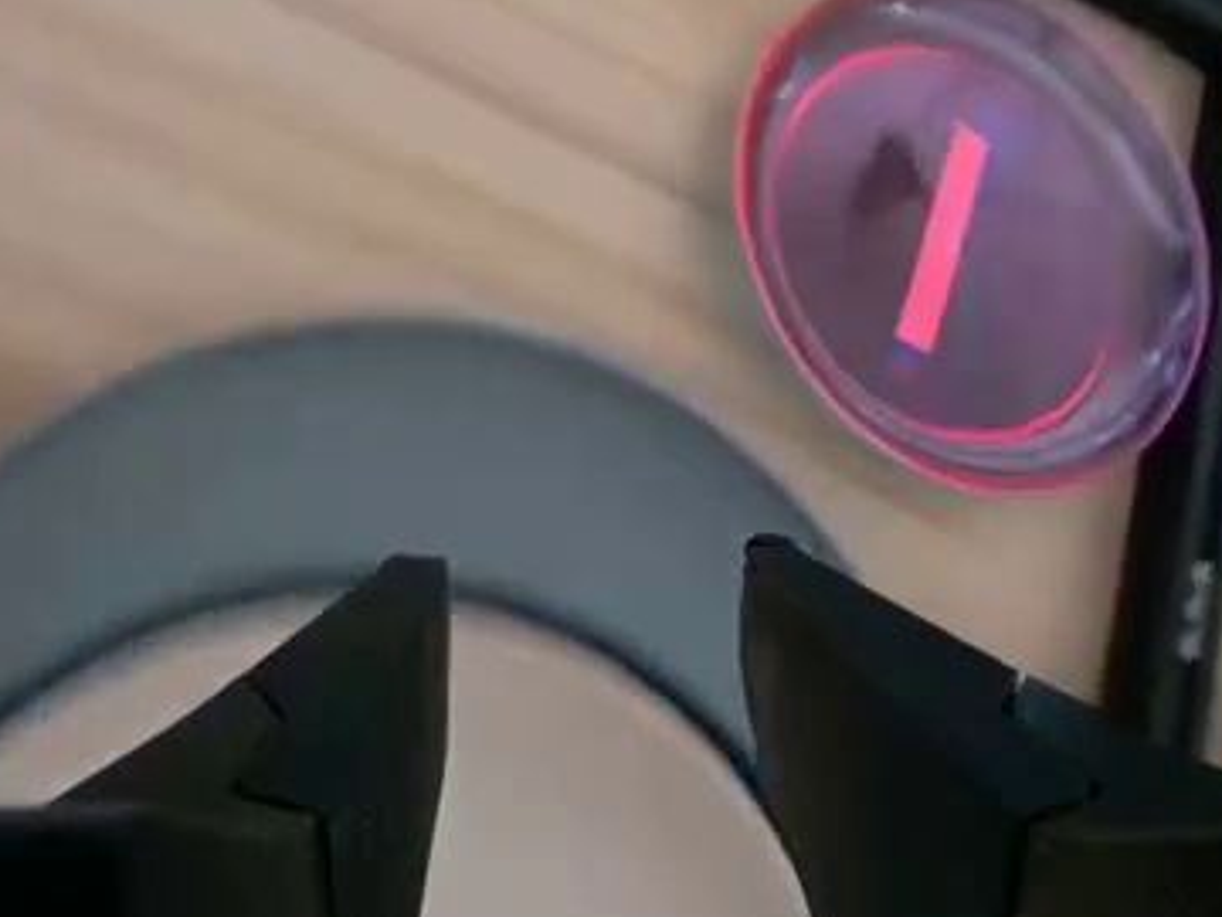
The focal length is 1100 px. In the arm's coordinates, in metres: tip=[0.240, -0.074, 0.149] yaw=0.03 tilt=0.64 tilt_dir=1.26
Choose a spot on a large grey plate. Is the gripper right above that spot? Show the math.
Large grey plate: pixel (276, 466)
Spot straight below the gripper: (385, 619)
Error right in the image ≈ -0.028 m
Error up in the image ≈ 0.036 m
Image right, in the arm's axes = (cos(yaw), sin(yaw)) = (cos(0.03), sin(0.03)) = (1.000, 0.030)
Image up, in the arm's axes = (-sin(yaw), cos(yaw)) = (-0.030, 1.000)
Move = error right × image right + error up × image up = -0.028 × (1.000, 0.030) + 0.036 × (-0.030, 1.000) = (-0.029, 0.035) m
Goal = tip + move = (0.240, -0.074) + (-0.029, 0.035) = (0.211, -0.039) m
Distance to move = √((-0.029)² + 0.035²) = 0.045 m
Lined up (within 0.02 m)? 0.045 ≥ 0.02, so no
